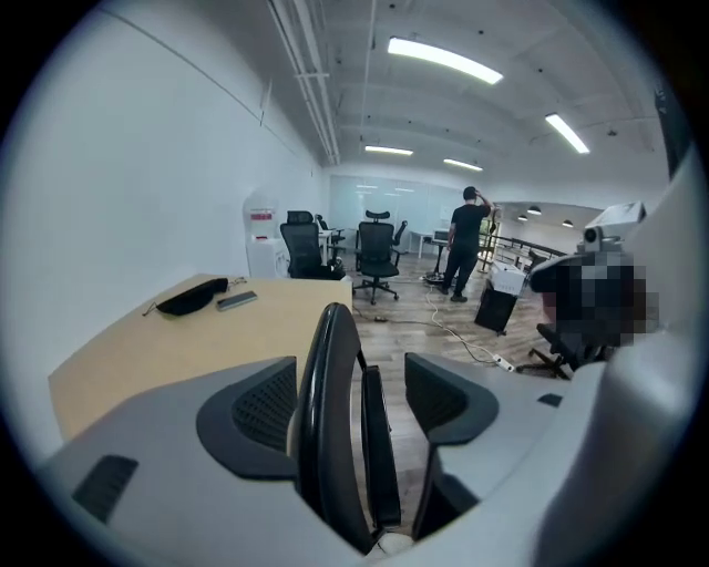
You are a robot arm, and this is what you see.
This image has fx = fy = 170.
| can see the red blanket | No. |
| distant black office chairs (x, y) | (x=378, y=244) |
